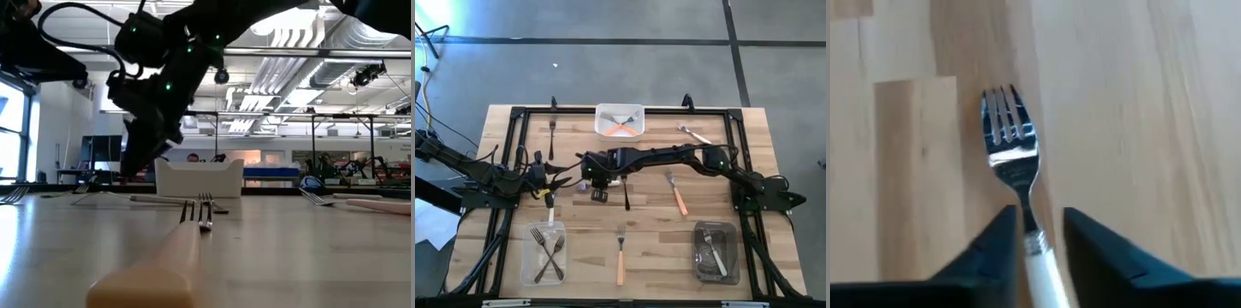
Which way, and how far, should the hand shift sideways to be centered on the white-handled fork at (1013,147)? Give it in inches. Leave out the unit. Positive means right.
-0.5
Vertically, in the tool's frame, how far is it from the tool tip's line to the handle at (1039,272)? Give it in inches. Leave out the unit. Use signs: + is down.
1.3
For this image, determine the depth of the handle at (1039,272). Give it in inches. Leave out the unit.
5.1
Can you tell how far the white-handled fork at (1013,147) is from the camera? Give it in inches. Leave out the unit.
5.3
